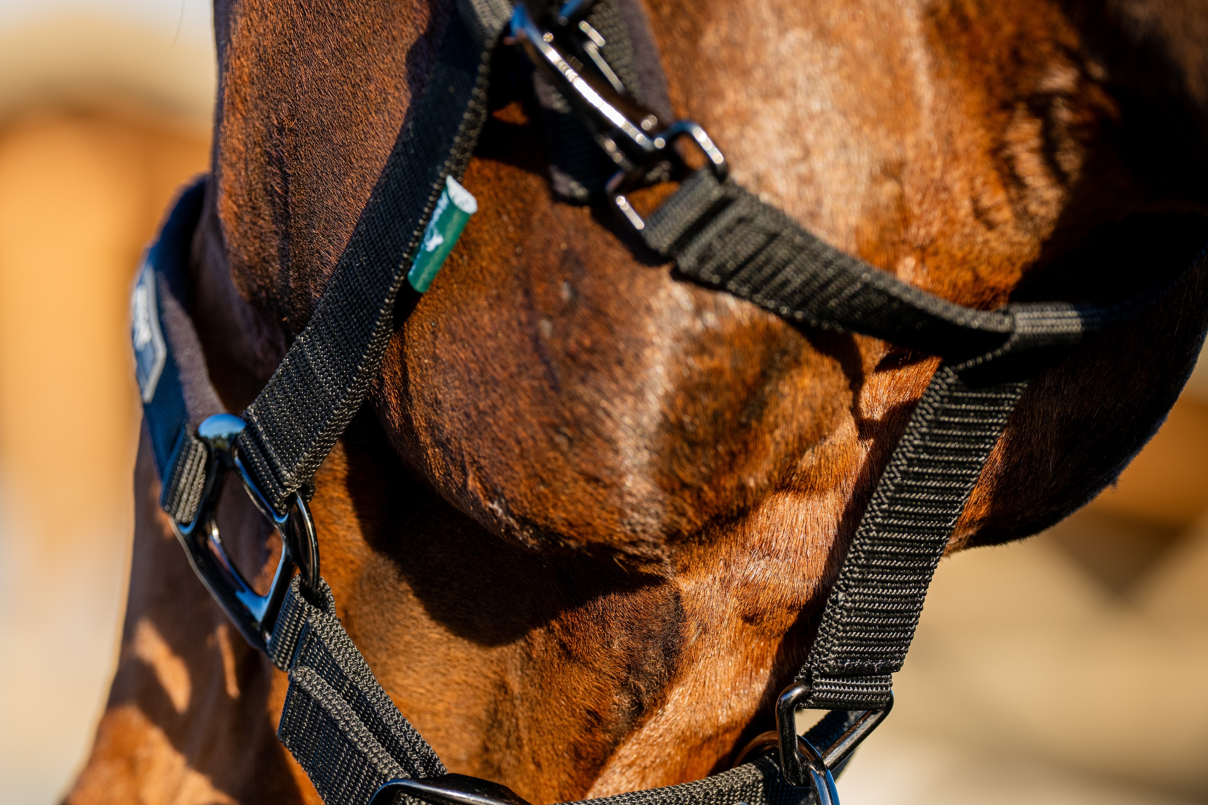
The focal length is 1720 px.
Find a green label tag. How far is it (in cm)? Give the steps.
Position in the image: (440, 235)
Opposite edges: (416, 292), (462, 187)
Span in pixels = sqrt((462 - 416)^2 + (292 - 187)^2) = 115 px
Actual span: about 2.3 cm
Distance = focal length * actual span / span in pixels = 1720 * 2.3 / 115 = 34.4 cm
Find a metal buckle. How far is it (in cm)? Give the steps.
Position in the image: (218, 557)
Opposite edges: (213, 416), (267, 650)
Span in pixels = sqrt((267 - 213)^2 + (650 - 416)^2) = 240 px
Actual span: about 5.8 cm
Distance = focal length * actual span / span in pixels = 1720 * 5.8 / 240 = 41.6 cm
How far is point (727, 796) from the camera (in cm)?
38.6
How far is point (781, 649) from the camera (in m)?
0.382
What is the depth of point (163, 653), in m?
0.489
